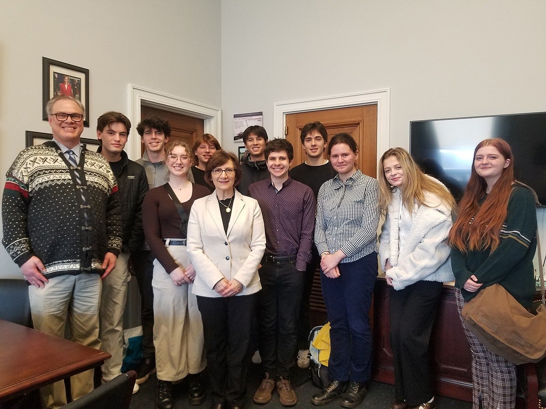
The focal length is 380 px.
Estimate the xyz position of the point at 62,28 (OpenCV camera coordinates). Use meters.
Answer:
(-1.42, -1.18, 2.57)

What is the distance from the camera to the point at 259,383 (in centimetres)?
242

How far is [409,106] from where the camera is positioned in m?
3.19

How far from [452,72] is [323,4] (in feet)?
4.41

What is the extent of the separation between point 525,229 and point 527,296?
1.01 ft

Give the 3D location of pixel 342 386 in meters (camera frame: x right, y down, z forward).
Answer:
(0.41, 1.08, 2.26)

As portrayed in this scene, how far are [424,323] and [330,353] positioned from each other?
590mm

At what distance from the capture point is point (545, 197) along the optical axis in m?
2.60

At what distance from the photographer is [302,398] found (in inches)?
88.5

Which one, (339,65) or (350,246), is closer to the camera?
(350,246)

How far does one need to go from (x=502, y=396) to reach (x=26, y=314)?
2.23 metres

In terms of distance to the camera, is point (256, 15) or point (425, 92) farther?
point (256, 15)

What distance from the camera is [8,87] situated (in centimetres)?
230

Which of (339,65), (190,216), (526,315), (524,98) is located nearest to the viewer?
(526,315)

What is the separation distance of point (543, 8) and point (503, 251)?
209 centimetres

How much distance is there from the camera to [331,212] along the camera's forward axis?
2184mm

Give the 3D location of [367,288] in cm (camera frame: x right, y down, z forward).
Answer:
(52, 47, 211)

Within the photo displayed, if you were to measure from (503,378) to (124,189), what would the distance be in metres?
2.23

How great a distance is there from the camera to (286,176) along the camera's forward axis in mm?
2295

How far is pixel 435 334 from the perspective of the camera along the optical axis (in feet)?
7.41

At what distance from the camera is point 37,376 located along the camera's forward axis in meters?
1.10

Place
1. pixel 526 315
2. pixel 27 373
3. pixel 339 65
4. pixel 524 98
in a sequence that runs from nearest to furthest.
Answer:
pixel 27 373 → pixel 526 315 → pixel 524 98 → pixel 339 65

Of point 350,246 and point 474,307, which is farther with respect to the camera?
point 350,246
